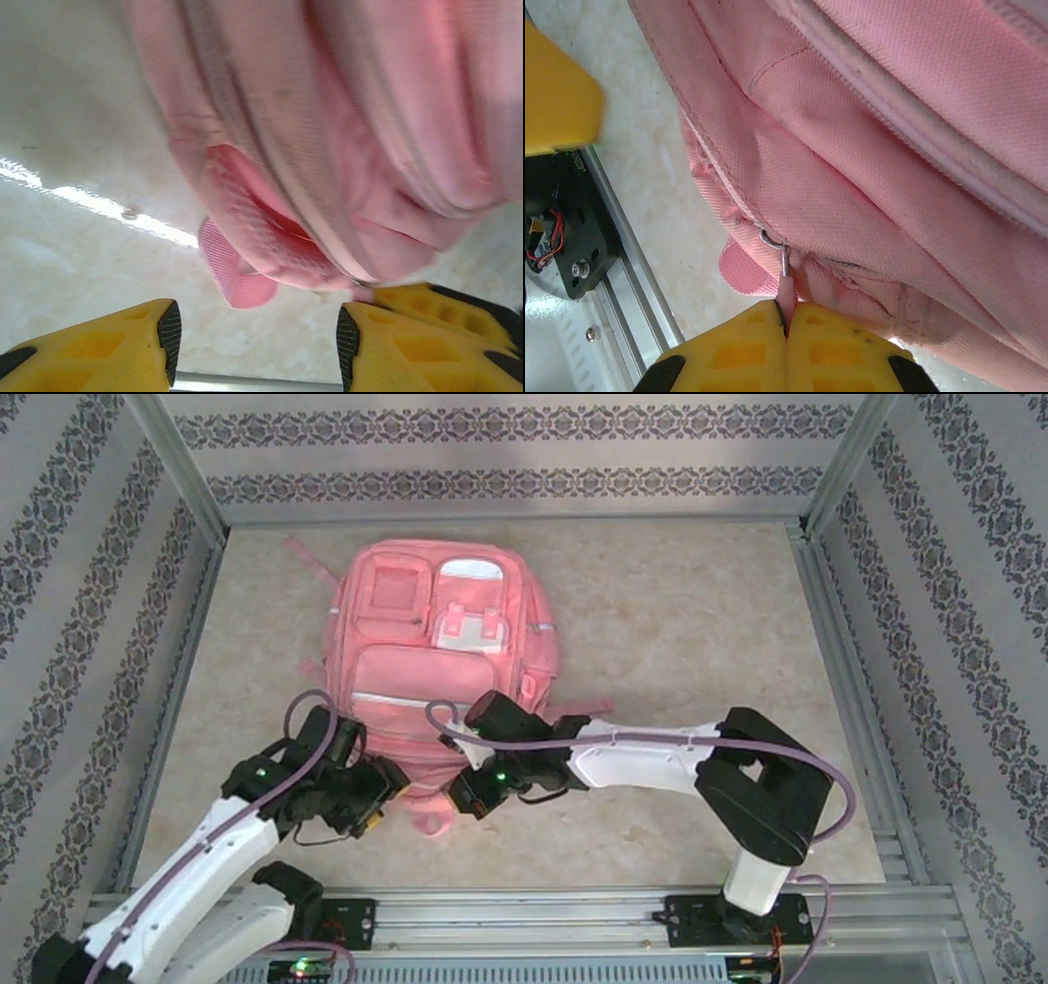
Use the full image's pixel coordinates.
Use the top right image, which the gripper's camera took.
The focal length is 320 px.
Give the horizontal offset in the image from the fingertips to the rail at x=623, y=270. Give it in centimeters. 11.6cm left
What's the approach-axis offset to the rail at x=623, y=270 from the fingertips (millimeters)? 115mm
